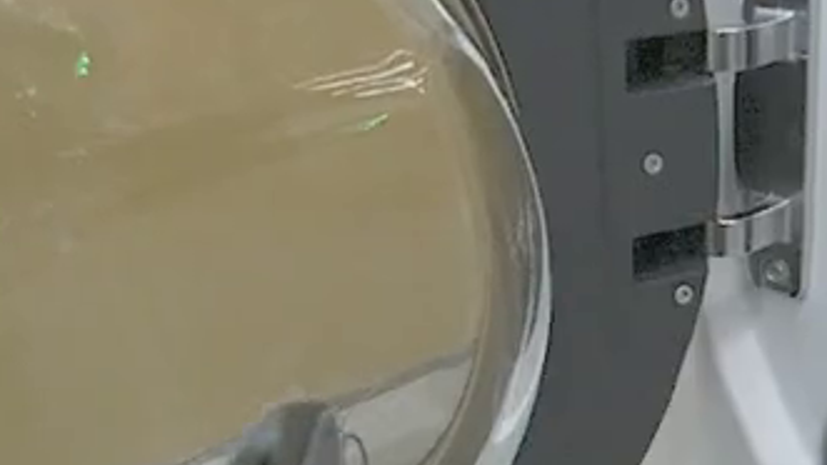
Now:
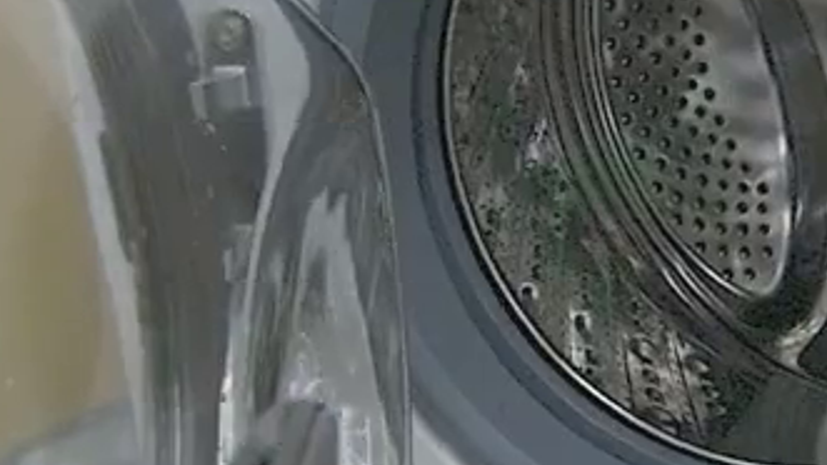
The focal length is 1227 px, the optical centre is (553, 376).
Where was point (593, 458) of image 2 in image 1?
out of view
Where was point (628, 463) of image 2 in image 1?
out of view
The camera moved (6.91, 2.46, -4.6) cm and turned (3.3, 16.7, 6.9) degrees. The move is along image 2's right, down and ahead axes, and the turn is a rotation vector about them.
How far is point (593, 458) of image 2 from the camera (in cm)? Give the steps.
In image 1: out of view, so can't triangulate
Estimated depth ≈ 55.0 cm
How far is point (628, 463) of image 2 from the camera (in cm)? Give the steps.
In image 1: out of view, so can't triangulate
Estimated depth ≈ 54.7 cm
